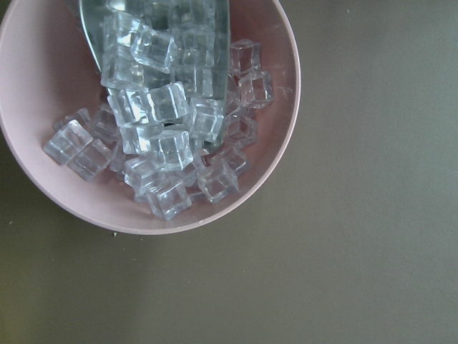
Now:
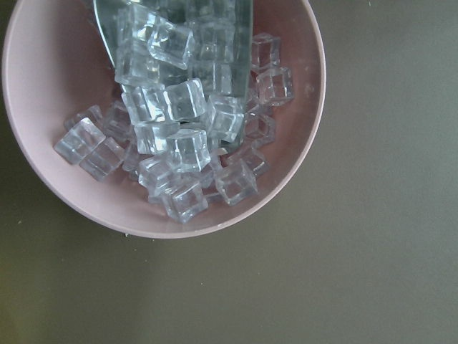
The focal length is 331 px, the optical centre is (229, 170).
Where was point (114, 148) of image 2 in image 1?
[102, 149]
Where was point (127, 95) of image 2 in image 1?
[113, 98]
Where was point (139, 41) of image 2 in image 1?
[124, 47]
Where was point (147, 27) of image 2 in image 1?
[132, 33]
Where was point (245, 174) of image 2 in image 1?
[226, 173]
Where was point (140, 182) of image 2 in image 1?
[126, 181]
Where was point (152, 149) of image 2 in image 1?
[136, 149]
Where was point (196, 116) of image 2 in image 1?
[178, 117]
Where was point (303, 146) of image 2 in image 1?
[280, 146]
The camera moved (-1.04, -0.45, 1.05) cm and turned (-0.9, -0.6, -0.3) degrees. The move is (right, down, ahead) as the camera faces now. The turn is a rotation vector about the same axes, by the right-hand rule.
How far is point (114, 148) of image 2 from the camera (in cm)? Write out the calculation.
Same point in image 1: (102, 149)
Lens distortion: small
With the camera's turn undone = (102, 149) rotated by (0.9, 0.6, 0.3) degrees = (106, 143)
Shift in x = 106 − 114 = -8 px, too small to triangulate
Depth by eye ≈ 25.0 cm
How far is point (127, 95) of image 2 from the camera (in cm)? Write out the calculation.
Same point in image 1: (113, 98)
Lens distortion: small
With the camera's turn undone = (113, 98) rotated by (0.9, 0.6, 0.3) degrees = (117, 92)
Shift in x = 117 − 127 = -10 px
Pixels from centre = 117 − 229 = -112 px
Depth = (focal length × move right − pixels from centre × move ahead) ÷ shift = (331 × (-1.04) − (-112) × 1.05) ÷ (-10) = (-344.24 − (-117.6)) ÷ (-10) = -226.64 ÷ (-10) = 22.7 cm
